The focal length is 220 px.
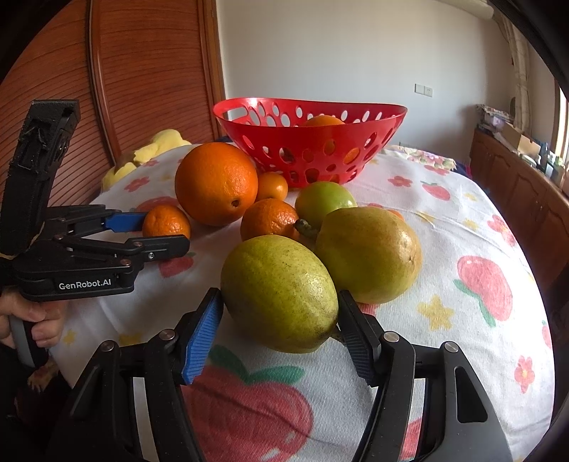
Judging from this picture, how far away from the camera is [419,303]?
5.03 inches

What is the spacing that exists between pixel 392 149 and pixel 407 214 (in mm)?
1114

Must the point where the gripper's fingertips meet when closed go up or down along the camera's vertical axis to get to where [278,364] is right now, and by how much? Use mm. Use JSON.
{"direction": "down", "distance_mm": 36}

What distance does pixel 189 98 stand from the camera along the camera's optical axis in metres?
0.93

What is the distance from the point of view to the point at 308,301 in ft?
0.29

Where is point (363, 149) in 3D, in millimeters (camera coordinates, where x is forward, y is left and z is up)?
(189, -82, 82)

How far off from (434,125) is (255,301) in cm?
218.6

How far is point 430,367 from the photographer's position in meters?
0.06

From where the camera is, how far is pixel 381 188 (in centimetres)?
25.4

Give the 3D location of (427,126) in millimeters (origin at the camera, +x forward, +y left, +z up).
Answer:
(1458, -1339, 980)

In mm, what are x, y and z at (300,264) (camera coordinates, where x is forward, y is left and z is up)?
(97, -10, -13)

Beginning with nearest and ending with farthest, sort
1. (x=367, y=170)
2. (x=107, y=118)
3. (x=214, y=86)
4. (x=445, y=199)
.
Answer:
(x=445, y=199) < (x=367, y=170) < (x=107, y=118) < (x=214, y=86)

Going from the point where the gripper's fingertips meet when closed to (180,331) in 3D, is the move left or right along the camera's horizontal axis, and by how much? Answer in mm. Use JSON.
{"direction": "left", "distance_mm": 41}

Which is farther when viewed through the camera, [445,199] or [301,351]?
[445,199]

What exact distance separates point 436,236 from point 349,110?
246 mm

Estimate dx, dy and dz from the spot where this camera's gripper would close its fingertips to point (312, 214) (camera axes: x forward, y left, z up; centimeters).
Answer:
(2.9, -2.4, 5.2)

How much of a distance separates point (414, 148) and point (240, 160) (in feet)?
6.90

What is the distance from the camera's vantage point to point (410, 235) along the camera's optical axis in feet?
0.36

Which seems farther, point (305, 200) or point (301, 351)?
point (305, 200)

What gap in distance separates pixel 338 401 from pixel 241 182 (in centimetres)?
16.5

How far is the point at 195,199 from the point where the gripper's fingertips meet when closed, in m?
0.10

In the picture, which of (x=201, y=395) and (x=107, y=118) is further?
(x=107, y=118)

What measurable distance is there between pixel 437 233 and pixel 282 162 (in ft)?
0.58

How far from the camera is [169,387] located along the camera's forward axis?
0.159 feet

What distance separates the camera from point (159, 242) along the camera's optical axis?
14.3 cm

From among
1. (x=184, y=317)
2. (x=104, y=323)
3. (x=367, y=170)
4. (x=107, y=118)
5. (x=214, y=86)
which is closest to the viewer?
(x=184, y=317)

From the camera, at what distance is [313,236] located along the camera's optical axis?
13.9 cm
